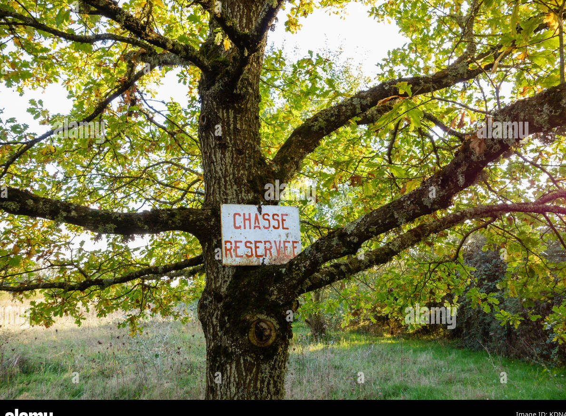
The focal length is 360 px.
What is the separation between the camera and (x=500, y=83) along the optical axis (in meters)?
1.93

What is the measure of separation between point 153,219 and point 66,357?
8.20 m

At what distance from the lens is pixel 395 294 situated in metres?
4.25

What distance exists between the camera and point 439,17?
5072 mm

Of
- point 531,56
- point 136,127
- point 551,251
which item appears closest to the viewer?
point 531,56

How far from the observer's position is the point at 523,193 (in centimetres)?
449

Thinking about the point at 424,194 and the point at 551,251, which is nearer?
the point at 424,194

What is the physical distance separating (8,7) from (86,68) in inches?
57.5

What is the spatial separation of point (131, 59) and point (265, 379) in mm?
3156

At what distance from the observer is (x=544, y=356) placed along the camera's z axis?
842cm

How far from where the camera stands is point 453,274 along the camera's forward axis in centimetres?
430

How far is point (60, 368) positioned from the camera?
7.88 meters

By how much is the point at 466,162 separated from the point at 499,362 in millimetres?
8914

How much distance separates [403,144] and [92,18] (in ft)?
14.4

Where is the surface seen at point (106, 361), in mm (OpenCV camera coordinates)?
(-3998, 3474, 8103)

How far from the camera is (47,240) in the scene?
4400mm

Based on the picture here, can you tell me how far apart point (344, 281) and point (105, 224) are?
673cm

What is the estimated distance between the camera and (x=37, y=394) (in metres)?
6.37

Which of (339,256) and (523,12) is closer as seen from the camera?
(523,12)

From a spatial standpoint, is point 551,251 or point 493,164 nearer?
point 493,164

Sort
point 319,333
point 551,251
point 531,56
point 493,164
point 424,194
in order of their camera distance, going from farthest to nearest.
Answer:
1. point 319,333
2. point 551,251
3. point 493,164
4. point 424,194
5. point 531,56

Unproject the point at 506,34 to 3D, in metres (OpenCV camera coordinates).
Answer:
(1.07, -0.83, 1.71)

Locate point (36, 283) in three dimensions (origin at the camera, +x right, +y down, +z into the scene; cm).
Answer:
(-218, 67, 319)
